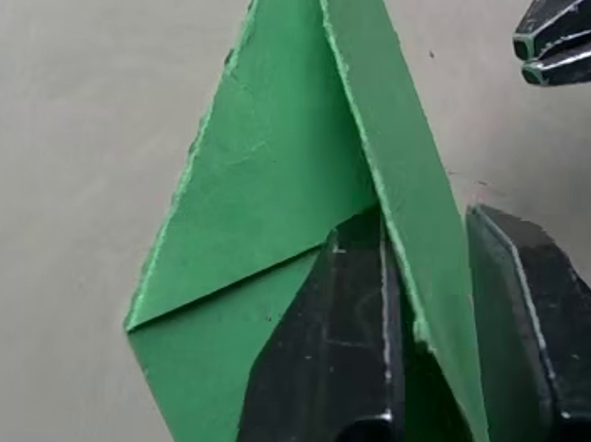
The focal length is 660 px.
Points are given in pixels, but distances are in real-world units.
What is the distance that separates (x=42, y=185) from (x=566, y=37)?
77 millimetres

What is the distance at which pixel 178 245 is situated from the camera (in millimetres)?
88

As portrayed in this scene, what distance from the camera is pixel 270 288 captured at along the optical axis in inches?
3.53

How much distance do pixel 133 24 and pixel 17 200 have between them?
0.028 meters

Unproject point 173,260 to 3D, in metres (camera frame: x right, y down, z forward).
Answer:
(-0.015, 0.005, 0.087)

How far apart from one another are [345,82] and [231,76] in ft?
0.054

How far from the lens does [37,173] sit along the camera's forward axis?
3.33 inches

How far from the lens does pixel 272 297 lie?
0.293ft

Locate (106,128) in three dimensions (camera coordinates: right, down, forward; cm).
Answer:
(-2.4, -1.2, 8.7)

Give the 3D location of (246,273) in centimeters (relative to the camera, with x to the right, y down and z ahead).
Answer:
(-0.6, 0.7, 8.9)

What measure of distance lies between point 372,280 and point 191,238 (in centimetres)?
2.6

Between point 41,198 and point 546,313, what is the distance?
60 mm

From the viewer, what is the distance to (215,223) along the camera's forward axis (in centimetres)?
8.9

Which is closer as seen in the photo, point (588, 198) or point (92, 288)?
point (92, 288)

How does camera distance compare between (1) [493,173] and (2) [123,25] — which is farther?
(1) [493,173]

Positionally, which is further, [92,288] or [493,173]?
[493,173]

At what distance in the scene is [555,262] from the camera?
0.072m

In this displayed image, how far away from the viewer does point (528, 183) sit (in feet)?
0.497

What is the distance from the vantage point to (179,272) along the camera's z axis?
8.7 cm

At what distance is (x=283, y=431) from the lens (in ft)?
0.202
